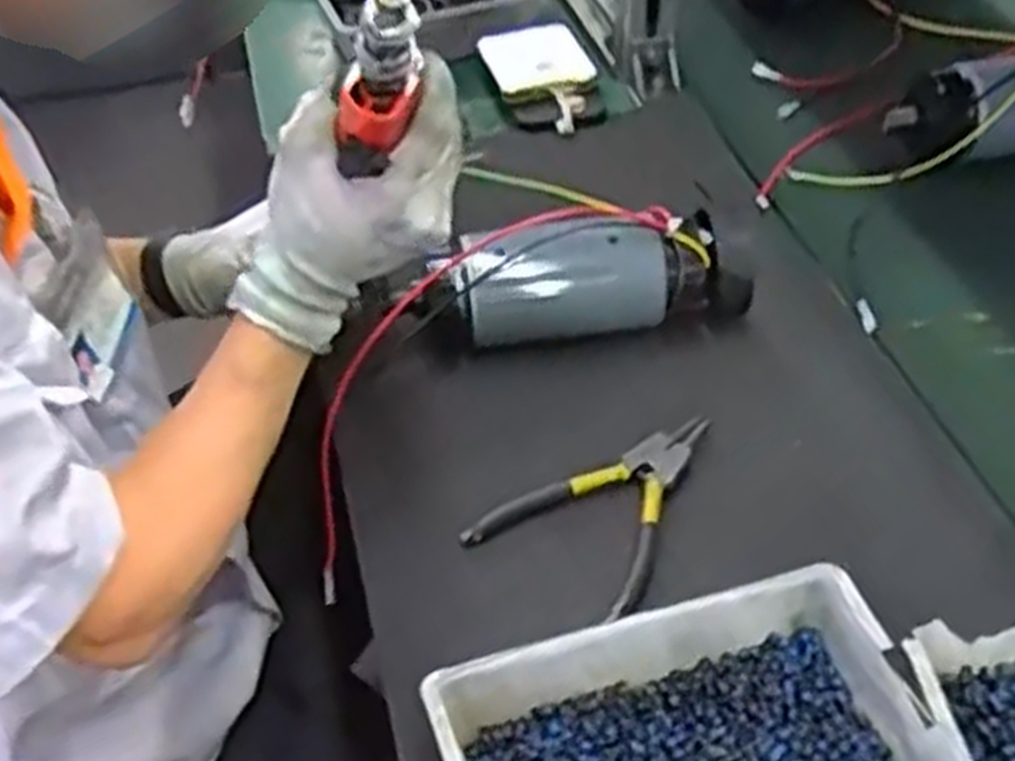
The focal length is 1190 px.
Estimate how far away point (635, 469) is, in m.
0.667
